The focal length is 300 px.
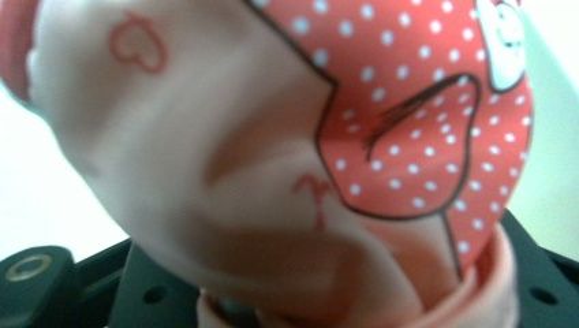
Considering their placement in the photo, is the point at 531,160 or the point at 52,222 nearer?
the point at 52,222

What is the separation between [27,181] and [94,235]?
0.213 feet

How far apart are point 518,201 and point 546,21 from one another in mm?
178

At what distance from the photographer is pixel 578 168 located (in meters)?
0.23

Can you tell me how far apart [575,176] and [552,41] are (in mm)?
125

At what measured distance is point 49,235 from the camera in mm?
196

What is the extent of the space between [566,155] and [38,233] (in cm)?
38.8

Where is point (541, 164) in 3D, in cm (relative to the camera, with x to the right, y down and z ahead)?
(19.4, 0.0, 22.6)

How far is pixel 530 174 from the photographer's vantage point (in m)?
0.22

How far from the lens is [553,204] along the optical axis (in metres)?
0.22

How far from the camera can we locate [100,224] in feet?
0.65

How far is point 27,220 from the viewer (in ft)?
0.65

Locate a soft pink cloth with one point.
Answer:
[205,151]

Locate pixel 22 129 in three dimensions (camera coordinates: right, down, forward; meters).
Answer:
(-0.197, -0.026, 0.217)

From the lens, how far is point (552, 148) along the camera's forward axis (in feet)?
0.76

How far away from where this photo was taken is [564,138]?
23.3 centimetres
